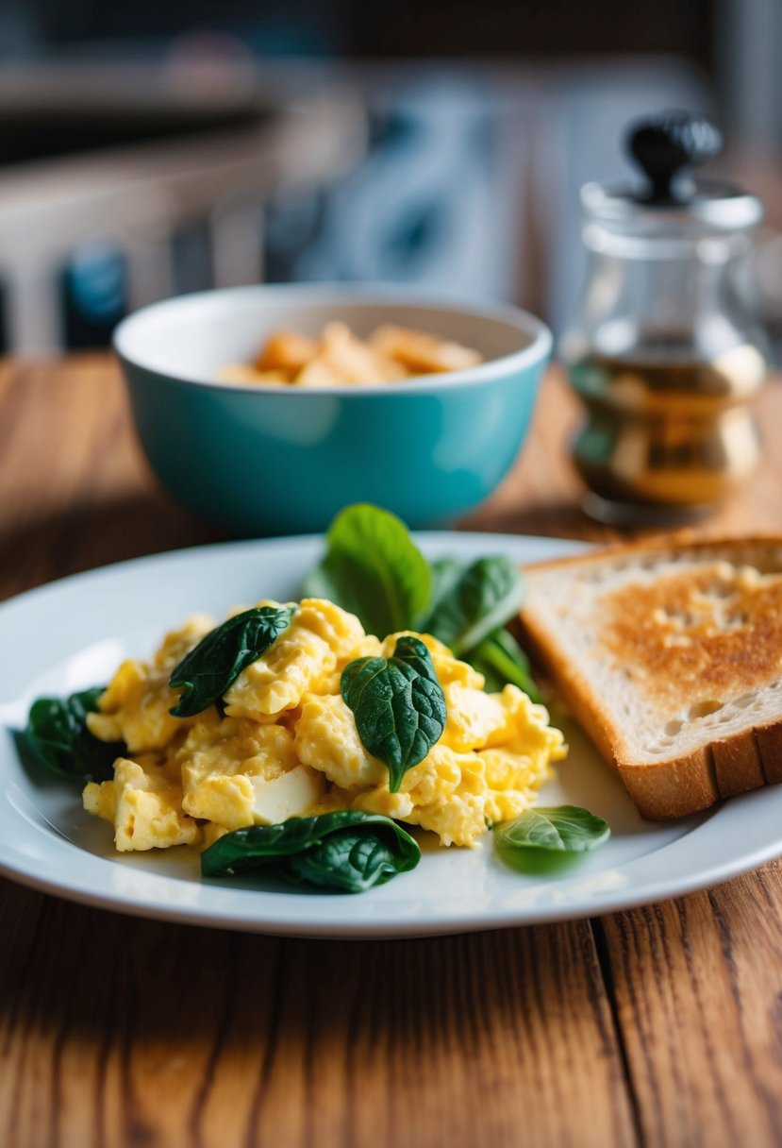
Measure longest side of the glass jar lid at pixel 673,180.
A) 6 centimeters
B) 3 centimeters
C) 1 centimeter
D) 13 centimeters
A
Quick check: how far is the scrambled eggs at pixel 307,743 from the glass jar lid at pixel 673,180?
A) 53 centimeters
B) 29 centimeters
B
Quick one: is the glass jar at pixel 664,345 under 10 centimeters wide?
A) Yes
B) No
A
